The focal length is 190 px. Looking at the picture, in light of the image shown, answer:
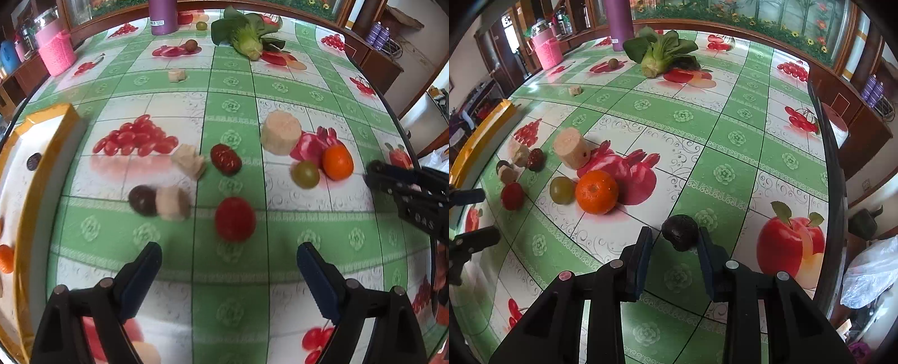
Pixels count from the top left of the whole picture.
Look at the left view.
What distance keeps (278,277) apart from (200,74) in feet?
0.840

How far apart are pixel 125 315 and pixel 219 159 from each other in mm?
126

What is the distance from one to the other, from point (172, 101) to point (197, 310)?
21.1 cm

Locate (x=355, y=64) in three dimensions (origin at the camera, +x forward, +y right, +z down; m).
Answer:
(0.330, 0.340, -0.321)

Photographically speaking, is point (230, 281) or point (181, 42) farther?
point (181, 42)

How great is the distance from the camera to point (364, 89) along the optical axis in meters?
0.276

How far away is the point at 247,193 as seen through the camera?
0.156m

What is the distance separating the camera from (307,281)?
85 mm

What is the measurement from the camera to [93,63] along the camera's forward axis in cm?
25.4

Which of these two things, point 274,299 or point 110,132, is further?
point 110,132

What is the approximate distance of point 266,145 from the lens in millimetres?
172

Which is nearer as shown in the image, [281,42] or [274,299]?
[274,299]

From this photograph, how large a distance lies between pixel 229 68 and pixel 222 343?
0.321 meters

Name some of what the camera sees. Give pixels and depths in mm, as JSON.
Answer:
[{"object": "glossy red tomato", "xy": [235, 219], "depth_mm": 122}]

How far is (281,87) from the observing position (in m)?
0.228

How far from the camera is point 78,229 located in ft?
0.421

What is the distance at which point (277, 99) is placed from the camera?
21.5 centimetres

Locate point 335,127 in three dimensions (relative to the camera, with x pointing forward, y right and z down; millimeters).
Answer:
(205, 143, -73)
